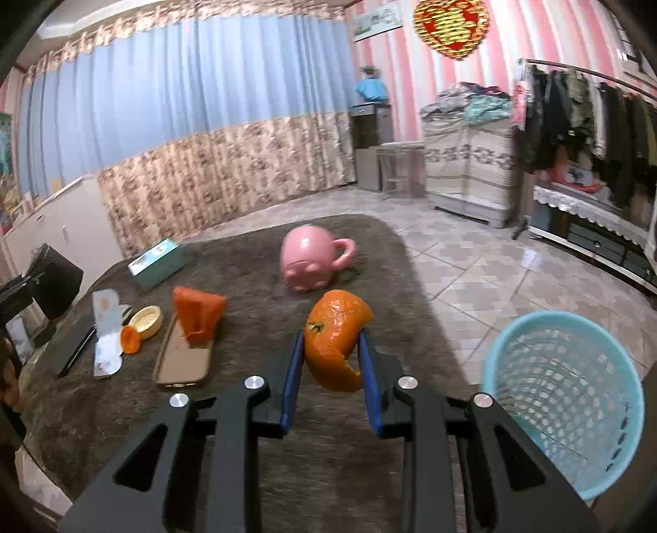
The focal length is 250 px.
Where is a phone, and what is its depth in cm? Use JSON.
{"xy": [185, 361], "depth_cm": 24.8}
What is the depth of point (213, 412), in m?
0.063
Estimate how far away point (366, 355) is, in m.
0.095
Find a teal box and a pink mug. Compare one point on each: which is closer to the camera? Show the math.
Teal box: pixel (158, 263), depth ≈ 40.8 cm
Pink mug: pixel (312, 256), depth ≈ 32.4 cm
Comparison: 32.4 < 40.8
Closer: pink mug
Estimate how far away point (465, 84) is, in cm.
149.2
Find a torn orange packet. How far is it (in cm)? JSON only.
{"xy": [197, 308], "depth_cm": 26.7}
